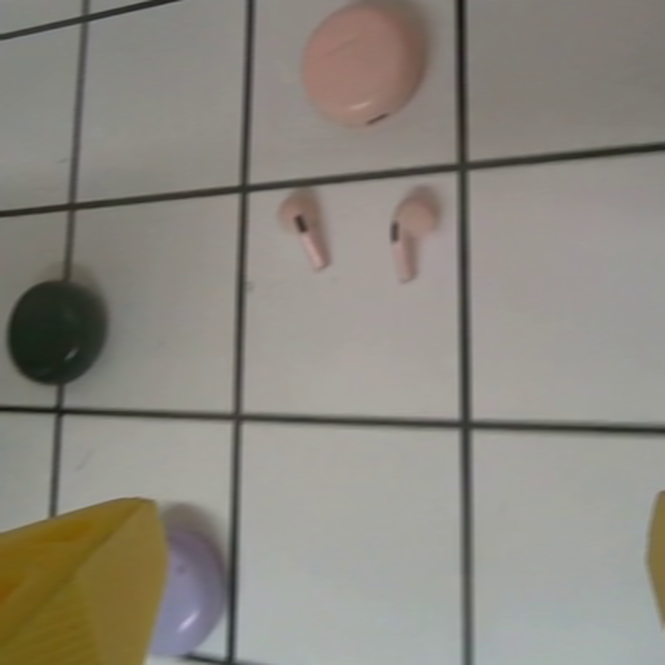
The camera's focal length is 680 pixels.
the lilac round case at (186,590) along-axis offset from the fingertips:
0.118 m.
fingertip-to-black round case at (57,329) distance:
0.262 m.
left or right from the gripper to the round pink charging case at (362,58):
Left.
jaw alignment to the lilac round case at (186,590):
0.085 m to the left / 0.160 m down.
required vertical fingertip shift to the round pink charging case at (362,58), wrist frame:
0.032 m up.
